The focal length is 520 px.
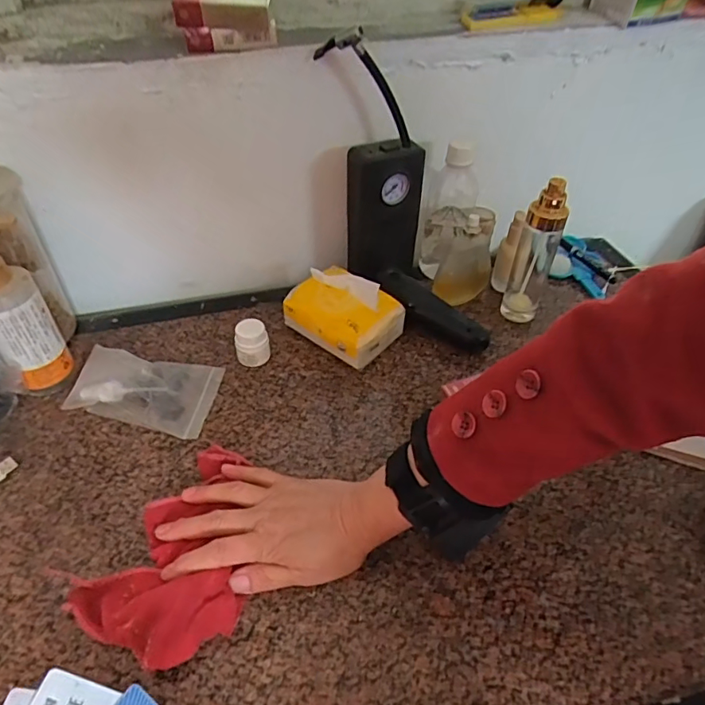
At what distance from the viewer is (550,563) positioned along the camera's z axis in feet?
1.379

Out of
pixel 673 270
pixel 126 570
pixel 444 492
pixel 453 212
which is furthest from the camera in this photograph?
pixel 453 212

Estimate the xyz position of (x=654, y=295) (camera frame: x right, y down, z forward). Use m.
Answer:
(0.162, -0.030, 0.276)

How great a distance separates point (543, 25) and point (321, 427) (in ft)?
1.680

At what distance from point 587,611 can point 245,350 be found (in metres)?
0.395

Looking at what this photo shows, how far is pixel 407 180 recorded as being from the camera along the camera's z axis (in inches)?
23.15

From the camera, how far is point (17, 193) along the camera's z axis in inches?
20.51

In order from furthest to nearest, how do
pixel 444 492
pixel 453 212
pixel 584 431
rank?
pixel 453 212 > pixel 444 492 > pixel 584 431

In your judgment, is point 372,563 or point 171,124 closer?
point 372,563

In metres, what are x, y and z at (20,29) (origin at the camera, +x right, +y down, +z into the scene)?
(-0.326, -0.317, 0.506)

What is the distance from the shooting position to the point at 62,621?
15.12 inches

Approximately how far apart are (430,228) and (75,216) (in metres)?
0.423

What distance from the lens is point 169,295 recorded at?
68.9 centimetres

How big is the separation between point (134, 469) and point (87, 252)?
0.296 metres

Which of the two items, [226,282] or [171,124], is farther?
[226,282]

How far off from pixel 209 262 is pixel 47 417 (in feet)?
0.877

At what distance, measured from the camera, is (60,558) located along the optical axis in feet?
1.371

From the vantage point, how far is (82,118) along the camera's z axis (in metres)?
0.522

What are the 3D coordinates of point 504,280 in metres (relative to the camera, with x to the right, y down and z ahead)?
(0.195, -0.093, 0.664)

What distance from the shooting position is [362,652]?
37.3cm

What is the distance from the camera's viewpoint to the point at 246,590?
15.60 inches

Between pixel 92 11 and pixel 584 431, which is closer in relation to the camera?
pixel 584 431

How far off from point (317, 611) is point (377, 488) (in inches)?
4.14
